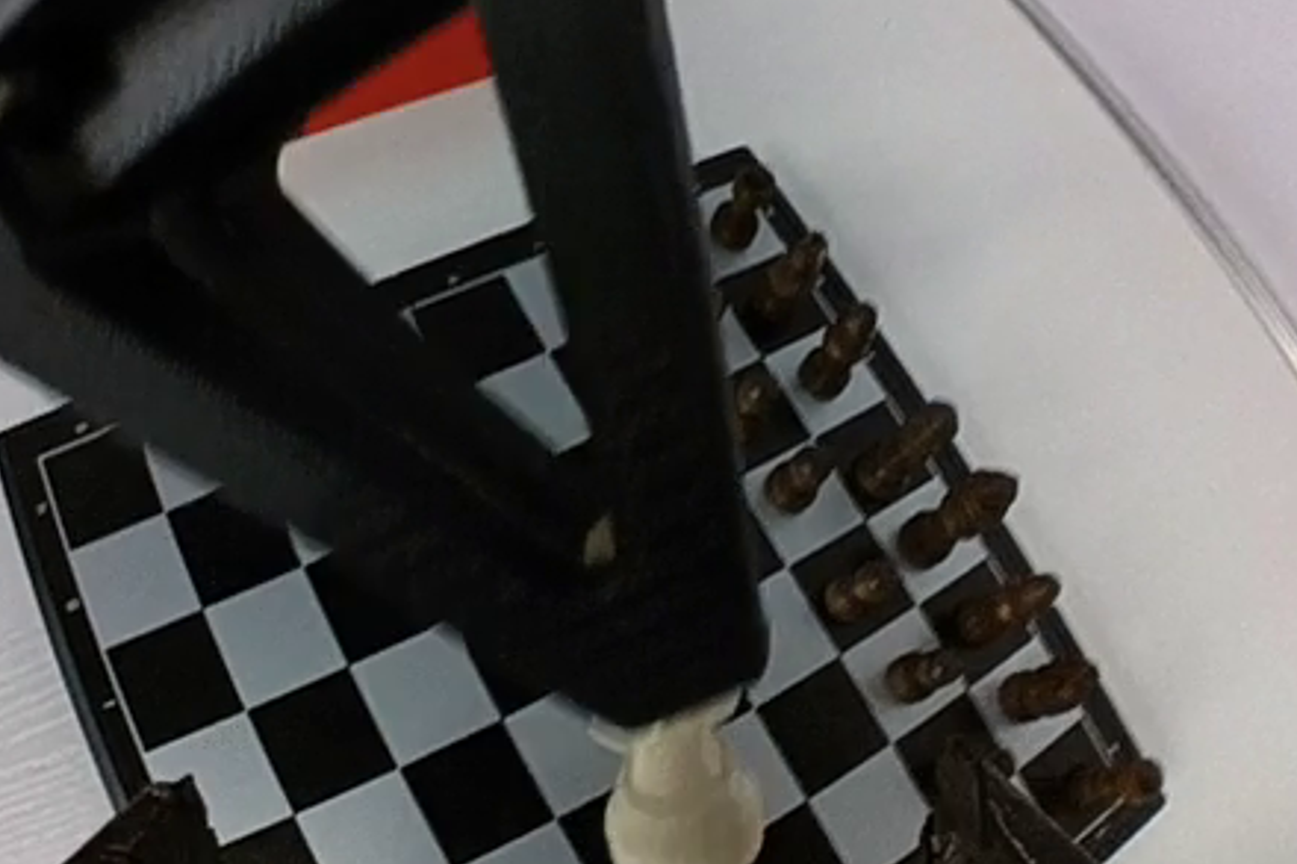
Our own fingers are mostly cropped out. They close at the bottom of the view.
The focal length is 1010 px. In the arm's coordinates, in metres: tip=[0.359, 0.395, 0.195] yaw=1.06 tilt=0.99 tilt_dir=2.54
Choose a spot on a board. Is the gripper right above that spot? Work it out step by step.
Board: at (405, 803)
Where the gripper would land: (471, 852)
Error right in the picture ≈ -0.018 m
Error up in the picture ≈ 0.013 m
Picture right, in the arm's axes = (cos(yaw), sin(yaw)) = (cos(1.06), sin(1.06)) = (0.489, 0.872)
Picture up, in the arm's axes = (-sin(yaw), cos(yaw)) = (-0.872, 0.489)
Move = error right × picture right + error up × picture up = -0.018 × (0.489, 0.872) + 0.013 × (-0.872, 0.489) = (-0.020, -0.009) m
New position = tip + move = (0.359, 0.395) + (-0.020, -0.009) = (0.339, 0.386) m
Distance to move = √((-0.020)² + (-0.009)²) = 0.022 m
Lined up (within 0.02 m)? 0.022 ≥ 0.02, so no
